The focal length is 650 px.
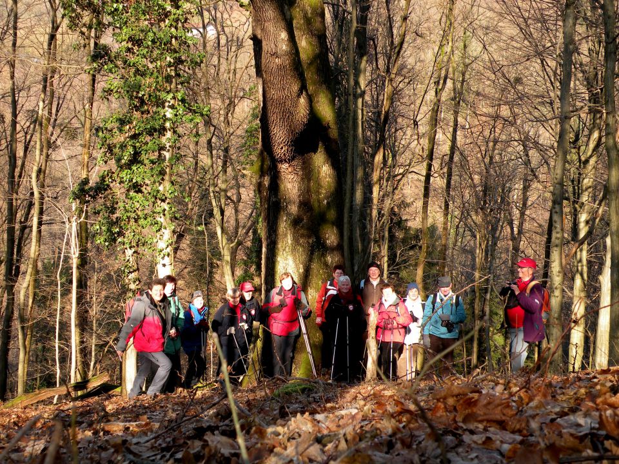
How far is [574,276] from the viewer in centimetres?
1964

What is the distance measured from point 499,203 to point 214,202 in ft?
33.0

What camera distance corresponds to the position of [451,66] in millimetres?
22234

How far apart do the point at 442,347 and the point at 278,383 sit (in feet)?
12.7

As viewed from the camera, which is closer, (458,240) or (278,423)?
(278,423)

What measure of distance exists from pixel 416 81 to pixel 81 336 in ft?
52.9

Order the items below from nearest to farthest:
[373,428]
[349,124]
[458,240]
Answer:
[373,428], [349,124], [458,240]

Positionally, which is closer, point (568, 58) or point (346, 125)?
point (568, 58)

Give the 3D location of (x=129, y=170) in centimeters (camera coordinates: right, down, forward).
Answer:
(-476, -163, 1723)

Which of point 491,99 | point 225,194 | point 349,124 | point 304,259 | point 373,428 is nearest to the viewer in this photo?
point 373,428

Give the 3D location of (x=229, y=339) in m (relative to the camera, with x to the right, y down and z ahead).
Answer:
(-1.31, 1.78, 10.73)

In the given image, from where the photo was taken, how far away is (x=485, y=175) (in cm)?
2100

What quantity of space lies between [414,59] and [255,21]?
16.8 m

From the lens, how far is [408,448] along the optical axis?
9.66 ft

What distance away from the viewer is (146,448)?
3.64 metres

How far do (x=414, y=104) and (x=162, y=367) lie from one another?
1711cm

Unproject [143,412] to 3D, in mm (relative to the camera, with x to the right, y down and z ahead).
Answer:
(-1571, 1706, 6156)

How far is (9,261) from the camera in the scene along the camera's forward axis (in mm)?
25500

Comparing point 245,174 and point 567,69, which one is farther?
point 245,174

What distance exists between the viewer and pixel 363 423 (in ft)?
11.6

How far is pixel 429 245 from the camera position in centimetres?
2238

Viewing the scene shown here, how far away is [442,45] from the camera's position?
20.9 metres

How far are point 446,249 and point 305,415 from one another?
20452 mm
